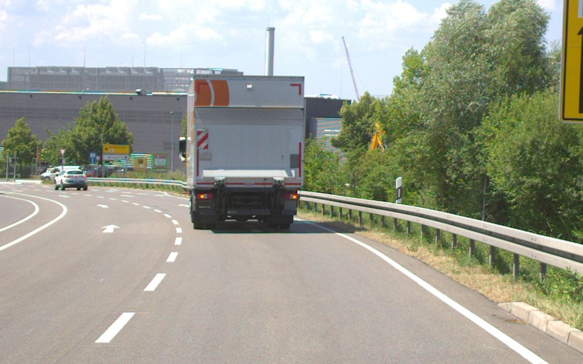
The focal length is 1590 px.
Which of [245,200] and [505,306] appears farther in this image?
[245,200]

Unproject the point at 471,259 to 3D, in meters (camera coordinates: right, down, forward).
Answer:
(2.80, 1.19, 24.69)

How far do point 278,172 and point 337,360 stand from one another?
23533mm

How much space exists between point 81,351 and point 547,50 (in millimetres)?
58468

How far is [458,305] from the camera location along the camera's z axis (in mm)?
17600

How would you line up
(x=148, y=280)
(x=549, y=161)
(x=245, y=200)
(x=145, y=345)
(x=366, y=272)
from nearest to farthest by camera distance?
(x=145, y=345)
(x=148, y=280)
(x=366, y=272)
(x=245, y=200)
(x=549, y=161)

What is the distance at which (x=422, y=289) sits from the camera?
65.3ft

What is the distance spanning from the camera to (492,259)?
24.6m

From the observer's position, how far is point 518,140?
194ft

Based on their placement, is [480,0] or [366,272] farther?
[480,0]

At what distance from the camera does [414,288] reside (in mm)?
20113

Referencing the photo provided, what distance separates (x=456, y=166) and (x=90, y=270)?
53830mm

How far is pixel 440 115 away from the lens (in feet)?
228

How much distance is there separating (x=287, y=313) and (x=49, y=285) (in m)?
4.81

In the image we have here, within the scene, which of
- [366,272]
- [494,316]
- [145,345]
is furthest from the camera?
[366,272]

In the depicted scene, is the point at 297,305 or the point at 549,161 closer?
the point at 297,305

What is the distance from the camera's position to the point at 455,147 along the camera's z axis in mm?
76307

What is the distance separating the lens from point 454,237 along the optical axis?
93.8 feet

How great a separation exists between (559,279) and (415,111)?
5417 cm

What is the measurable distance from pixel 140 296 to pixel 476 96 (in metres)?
51.0

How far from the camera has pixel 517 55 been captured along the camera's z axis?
68674 mm

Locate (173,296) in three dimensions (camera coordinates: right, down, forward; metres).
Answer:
(-1.39, 1.34, 18.80)

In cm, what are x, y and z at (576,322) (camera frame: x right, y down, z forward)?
(258, 127, 1431)
